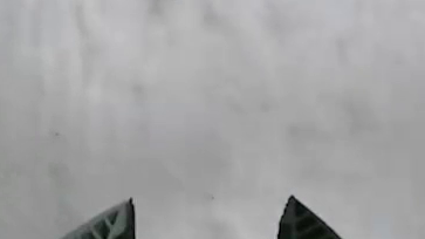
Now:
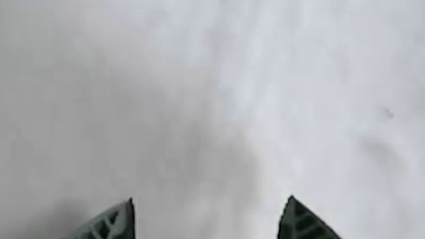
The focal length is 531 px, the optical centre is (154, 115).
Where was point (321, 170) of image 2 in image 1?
out of view
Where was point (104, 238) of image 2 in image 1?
on the gripper
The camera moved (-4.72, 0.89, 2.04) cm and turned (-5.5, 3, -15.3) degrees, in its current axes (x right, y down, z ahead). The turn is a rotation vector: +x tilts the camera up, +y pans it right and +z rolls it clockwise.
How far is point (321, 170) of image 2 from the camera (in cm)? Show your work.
In image 1: out of view, so can't triangulate
Depth by eye ≈ 12.4 cm
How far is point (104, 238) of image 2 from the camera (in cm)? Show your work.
In image 1: it moves with the camera, so can't triangulate
Depth by eye ≈ 11.4 cm
